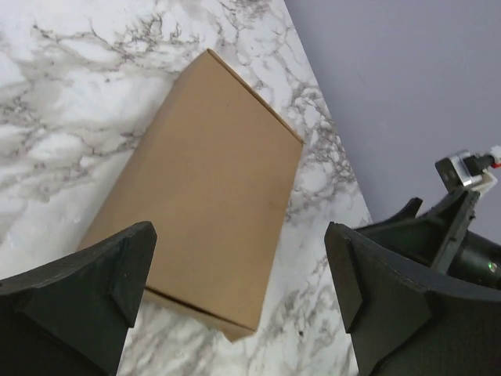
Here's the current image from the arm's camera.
**Ignoring left-right and up-down, how far ahead of the fingers along the approach axis is the box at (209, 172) (inches)?**
About 5.3 inches

**I need to center on the box. Shift left or right?**
Left

